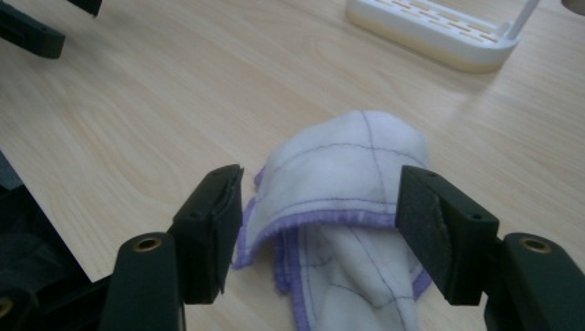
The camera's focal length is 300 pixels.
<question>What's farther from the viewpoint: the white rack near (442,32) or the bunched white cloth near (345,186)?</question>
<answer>The white rack.</answer>
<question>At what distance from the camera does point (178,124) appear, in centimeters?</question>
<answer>Approx. 23.1 centimeters.</answer>
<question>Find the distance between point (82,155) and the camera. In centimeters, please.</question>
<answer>Approx. 21.4 centimeters.</answer>
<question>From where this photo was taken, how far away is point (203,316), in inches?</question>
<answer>Approx. 6.1 inches.</answer>
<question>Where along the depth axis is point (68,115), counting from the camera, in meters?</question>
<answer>Approx. 0.237 meters.</answer>
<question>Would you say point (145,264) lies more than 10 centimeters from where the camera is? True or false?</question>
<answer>False.</answer>
